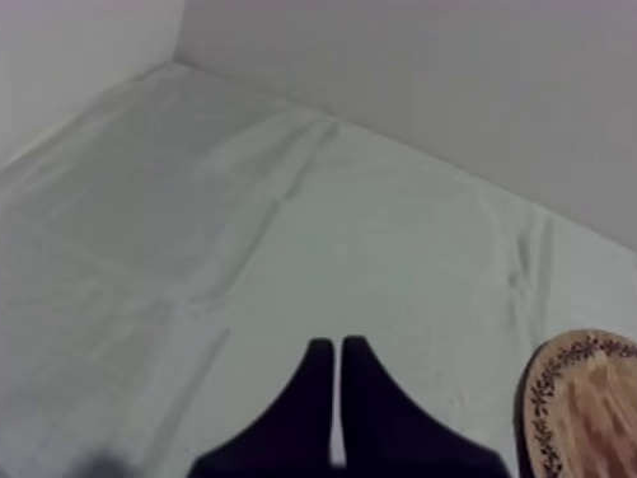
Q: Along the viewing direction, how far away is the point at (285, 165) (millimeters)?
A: 529 mm
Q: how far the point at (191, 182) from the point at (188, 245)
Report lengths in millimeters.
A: 92 mm
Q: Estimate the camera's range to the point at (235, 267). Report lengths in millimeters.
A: 395 mm
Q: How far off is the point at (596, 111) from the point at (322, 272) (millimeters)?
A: 419 mm
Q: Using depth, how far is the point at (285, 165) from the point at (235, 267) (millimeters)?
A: 171 mm
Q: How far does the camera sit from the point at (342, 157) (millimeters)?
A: 572 mm
